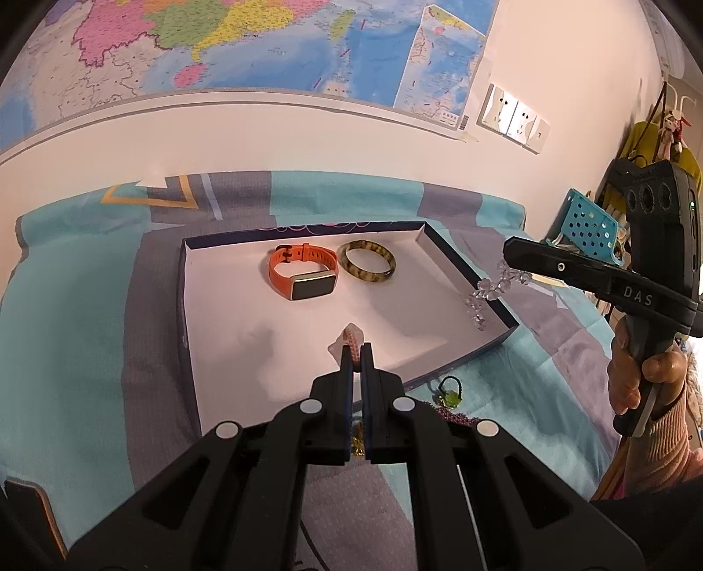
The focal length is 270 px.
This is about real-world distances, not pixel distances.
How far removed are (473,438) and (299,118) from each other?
1.181ft

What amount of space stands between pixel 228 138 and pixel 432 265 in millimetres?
306

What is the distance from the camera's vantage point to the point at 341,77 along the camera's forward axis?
0.889 feet

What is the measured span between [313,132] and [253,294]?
0.753ft

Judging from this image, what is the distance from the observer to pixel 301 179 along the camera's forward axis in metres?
0.343

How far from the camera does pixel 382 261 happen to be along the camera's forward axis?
0.312 meters

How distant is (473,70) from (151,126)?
0.475 m

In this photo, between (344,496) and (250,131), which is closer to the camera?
(344,496)

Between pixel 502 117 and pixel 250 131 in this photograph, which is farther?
pixel 502 117

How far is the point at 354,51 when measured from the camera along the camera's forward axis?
248 millimetres

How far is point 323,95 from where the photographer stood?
0.282 metres

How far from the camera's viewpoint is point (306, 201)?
360 millimetres

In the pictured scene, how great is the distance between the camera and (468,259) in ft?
1.210

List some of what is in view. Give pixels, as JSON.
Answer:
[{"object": "mottled olive-brown bangle", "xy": [368, 262]}, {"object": "small pink braided bracelet", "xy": [352, 341]}]

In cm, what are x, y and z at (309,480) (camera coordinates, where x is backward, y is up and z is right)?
(-13.6, -12.4, -2.8)

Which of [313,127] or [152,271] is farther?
[313,127]

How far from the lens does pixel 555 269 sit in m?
0.135

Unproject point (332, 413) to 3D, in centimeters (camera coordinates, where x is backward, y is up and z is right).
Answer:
(-7.9, -4.1, -0.7)
